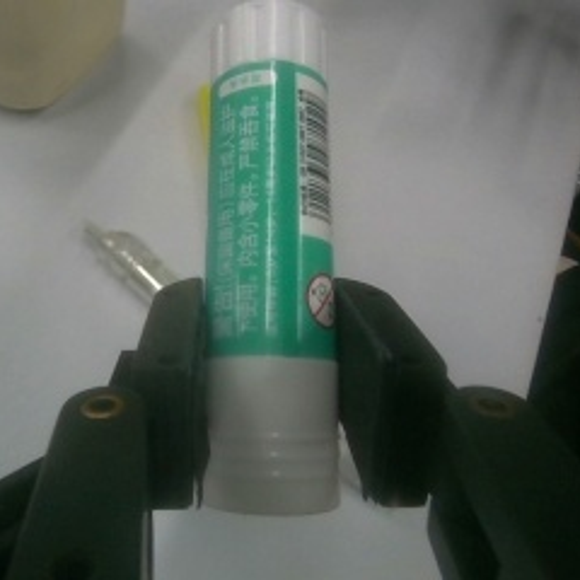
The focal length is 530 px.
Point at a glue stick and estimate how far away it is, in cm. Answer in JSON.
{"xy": [271, 387], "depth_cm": 8.8}
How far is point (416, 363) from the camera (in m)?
0.075
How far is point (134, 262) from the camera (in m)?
0.195
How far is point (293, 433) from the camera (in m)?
0.087
